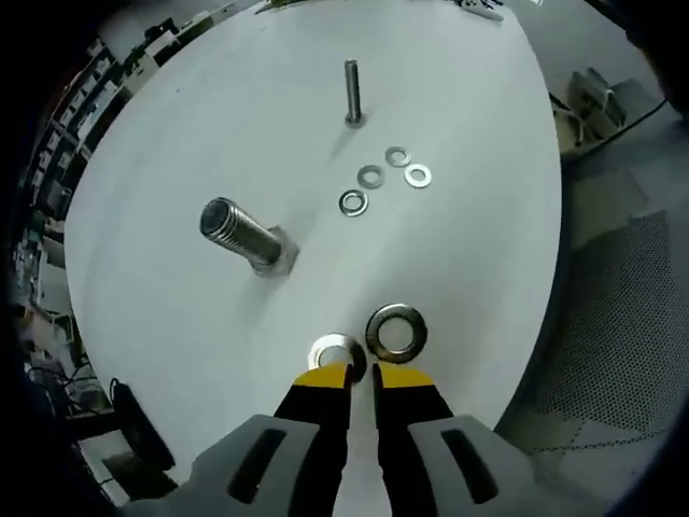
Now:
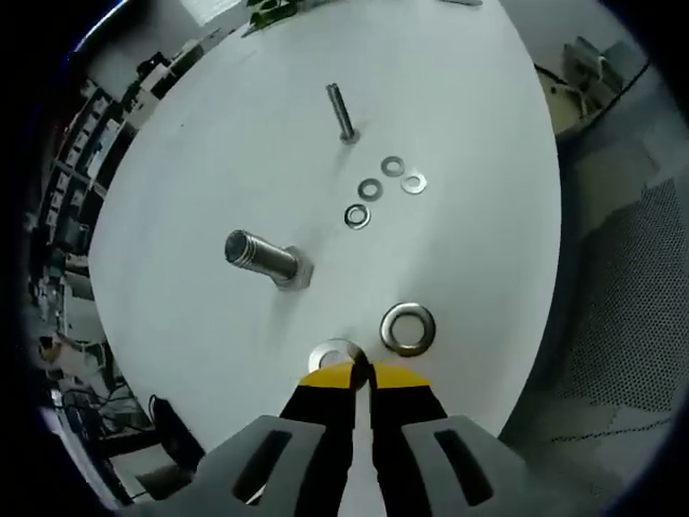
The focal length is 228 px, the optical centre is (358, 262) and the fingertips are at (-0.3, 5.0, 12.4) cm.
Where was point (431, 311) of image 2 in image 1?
[423, 316]
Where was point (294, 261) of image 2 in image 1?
[277, 243]
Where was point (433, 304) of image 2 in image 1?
[426, 308]
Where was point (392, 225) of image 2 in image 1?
[390, 217]
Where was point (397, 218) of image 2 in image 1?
[397, 210]
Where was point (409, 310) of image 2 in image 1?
[400, 312]
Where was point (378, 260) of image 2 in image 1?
[371, 253]
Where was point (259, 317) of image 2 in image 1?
[233, 303]
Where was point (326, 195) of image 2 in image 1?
[322, 176]
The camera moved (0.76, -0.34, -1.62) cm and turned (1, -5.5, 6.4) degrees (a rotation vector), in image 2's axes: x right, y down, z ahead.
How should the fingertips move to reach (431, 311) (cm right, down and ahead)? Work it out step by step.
Match in image 1: (423, 316)
Lens distortion: small
Corrected for the turn = (423, 316) rotated by (-1, 5.5, -6.4) degrees = (454, 313)
Shift in x = 454 − 431 = 23 px
Pixels from centre = 454 − 358 = 96 px
Depth = (focal length × move right − pixels from centre × move ahead) / shift = (228 × 0.76 − 96 × (-1.62)) / 23 = (173.28 − (-155.52)) / 23 = 328.8 / 23 = 14.3 cm
Right of the camera ≈ 4.8 cm
Down from the camera ≈ 3.2 cm
Offset = (right, down, depth) − fingertips = (4.8, 3.2, 14.3) − (-0.3, 5.0, 12.4) = (5.1, -1.8, 1.9) cm
If I closed now, would that point be between the fingertips? no
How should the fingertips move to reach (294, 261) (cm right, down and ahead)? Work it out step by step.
Match in image 1: (277, 243)
Lens distortion: small
Corrected for the turn = (277, 243) rotated by (-1, 5.5, -6.4) degrees = (300, 255)
Shift in x = 300 − 294 = 6 px, too small to triangulate
Estimated depth ≈ 15.6 cm
Right of the camera = (x − centre x) × depth / focal length = (294 − 358) × 15.6 / 228 = -4.4 cm
Down from the camera = (y − centre y) × depth / focal length = (261 − 262) × 15.6 / 228 = -0.1 cm
Offset = (right, down, depth) − fingertips = (-4.4, -0.1, 15.6) − (-0.3, 5.0, 12.4) = (-4.1, -5.1, 3.2) cm
If I closed now, would that point be between the fingertips? no
